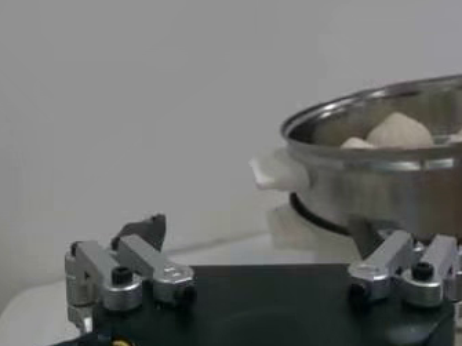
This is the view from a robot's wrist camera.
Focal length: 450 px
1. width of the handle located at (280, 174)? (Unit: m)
My estimate is 0.043 m.
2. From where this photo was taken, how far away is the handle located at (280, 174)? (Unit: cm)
39.5 cm, roughly.
